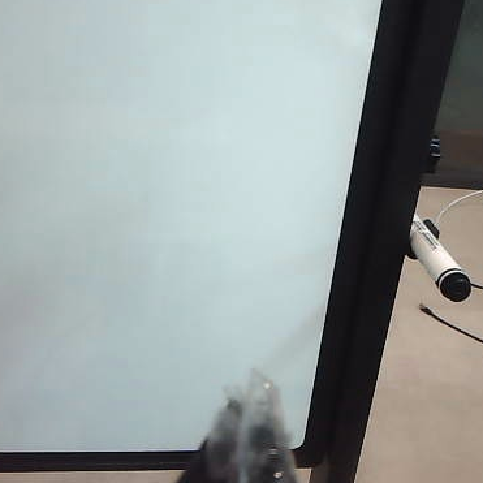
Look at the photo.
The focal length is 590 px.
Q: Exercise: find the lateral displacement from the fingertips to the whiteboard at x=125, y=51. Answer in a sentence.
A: The lateral shift required before the jaws line up with the whiteboard at x=125, y=51 is 3.1 inches to the left.
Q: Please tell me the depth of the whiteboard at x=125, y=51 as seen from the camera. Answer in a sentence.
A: The whiteboard at x=125, y=51 has a depth from the camera of 11.2 inches.
